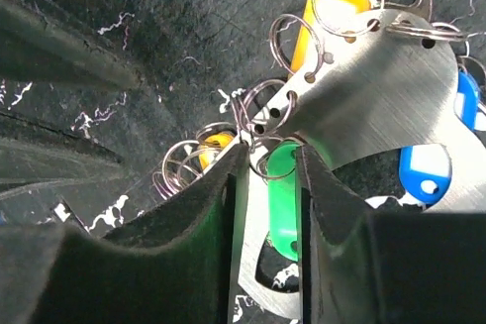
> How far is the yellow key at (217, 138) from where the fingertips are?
4.0 cm
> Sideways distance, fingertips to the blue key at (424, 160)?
Right 5.2 cm
